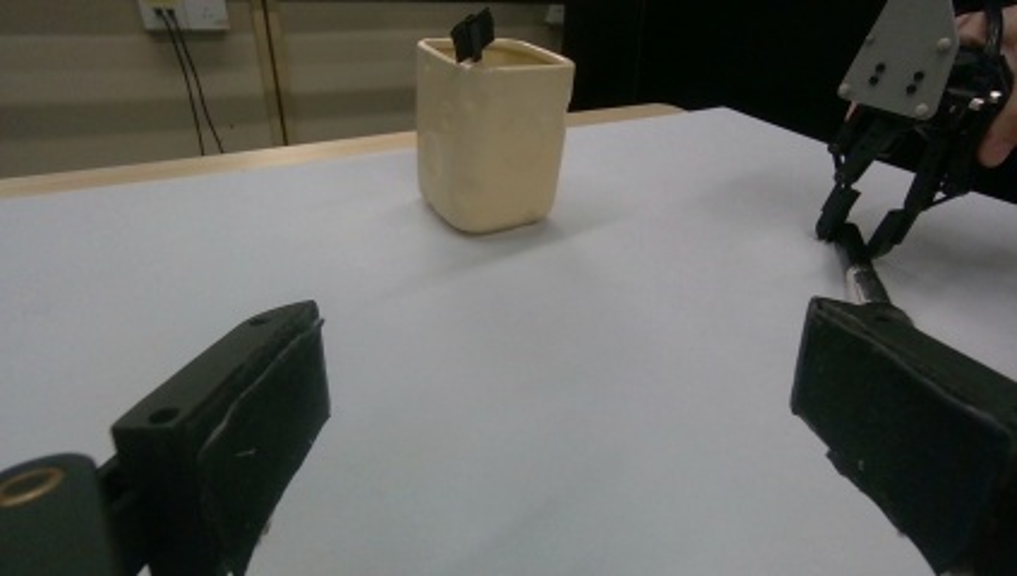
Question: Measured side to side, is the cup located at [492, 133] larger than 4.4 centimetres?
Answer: yep

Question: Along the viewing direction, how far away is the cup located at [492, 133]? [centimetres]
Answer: Depth: 30.5 centimetres.

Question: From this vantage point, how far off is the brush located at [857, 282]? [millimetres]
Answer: About 330 millimetres.

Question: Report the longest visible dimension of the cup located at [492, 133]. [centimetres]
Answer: Around 13.4 centimetres, longest side.

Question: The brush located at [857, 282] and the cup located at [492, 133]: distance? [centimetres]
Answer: I get 25.0 centimetres.

